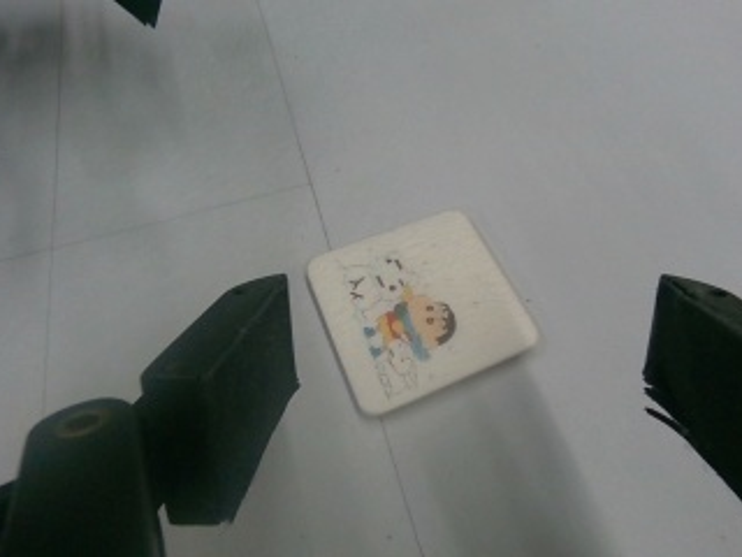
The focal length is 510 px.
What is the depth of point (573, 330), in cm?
15.7
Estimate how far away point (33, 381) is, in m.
0.149
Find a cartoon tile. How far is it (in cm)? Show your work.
Location: (425, 314)
Edge pixels: (334, 342), (500, 271)
Size in the image = sqrt((500 - 334)**2 + (342 - 271)**2) = 181 px
Physical size ~ 5.7 cm
Distance from the camera = focal length * physical size / size in the image = 510 * 5.7 / 181 = 16.1 cm
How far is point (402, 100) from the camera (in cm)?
21.1
